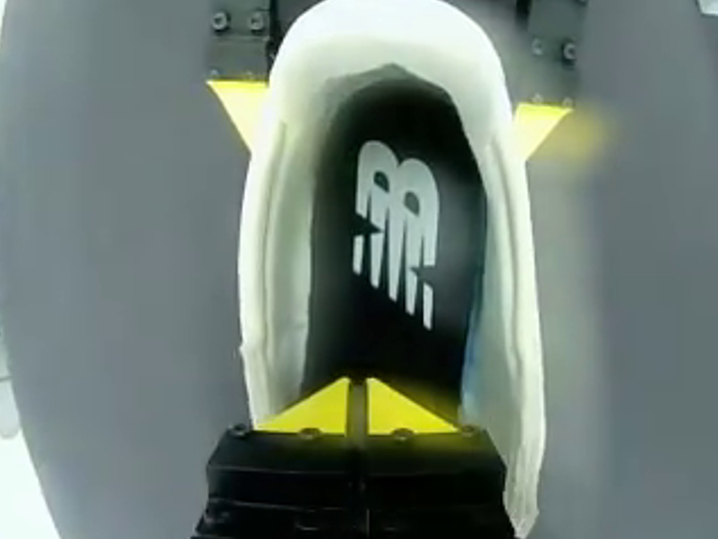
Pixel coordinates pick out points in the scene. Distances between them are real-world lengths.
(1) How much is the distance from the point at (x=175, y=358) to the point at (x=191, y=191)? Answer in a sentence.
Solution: The 3D distance between the point at (x=175, y=358) and the point at (x=191, y=191) comes to 79 mm.
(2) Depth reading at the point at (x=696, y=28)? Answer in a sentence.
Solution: Seen from the camera, the point at (x=696, y=28) lies at a depth of 172 mm.
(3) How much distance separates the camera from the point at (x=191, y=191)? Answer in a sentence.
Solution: The depth at the point at (x=191, y=191) is 202 mm.
